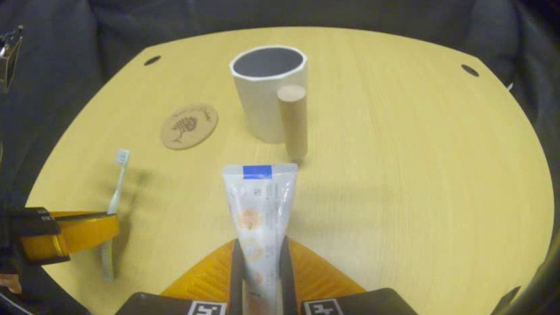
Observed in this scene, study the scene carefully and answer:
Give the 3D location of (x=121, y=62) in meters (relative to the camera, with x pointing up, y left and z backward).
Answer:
(0.469, 0.666, -0.651)

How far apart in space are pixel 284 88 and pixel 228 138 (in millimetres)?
129

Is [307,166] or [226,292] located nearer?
[226,292]

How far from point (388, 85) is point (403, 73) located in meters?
0.066

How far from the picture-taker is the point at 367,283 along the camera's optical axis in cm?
14.6

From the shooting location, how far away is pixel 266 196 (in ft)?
0.414

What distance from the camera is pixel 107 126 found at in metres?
0.319

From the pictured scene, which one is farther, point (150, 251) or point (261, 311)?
point (150, 251)

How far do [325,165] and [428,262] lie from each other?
160 mm

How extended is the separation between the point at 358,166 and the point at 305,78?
0.377ft

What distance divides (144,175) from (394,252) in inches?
11.92

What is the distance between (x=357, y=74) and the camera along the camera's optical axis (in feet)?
1.038

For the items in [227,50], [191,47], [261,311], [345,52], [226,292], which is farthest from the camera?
[191,47]

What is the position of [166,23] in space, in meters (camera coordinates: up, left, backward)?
(0.575, 0.407, -0.576)

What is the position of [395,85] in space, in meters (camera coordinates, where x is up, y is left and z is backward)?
(0.128, -0.186, -0.292)

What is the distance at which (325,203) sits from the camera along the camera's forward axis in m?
0.199

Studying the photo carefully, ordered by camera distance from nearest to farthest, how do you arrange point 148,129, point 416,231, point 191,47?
point 416,231, point 148,129, point 191,47

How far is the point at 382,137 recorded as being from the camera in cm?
23.6

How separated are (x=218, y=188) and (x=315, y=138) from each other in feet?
0.415

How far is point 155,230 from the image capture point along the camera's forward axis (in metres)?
0.195

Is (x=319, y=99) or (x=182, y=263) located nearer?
(x=182, y=263)

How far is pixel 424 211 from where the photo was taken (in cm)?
17.7

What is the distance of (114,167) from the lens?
25.5cm
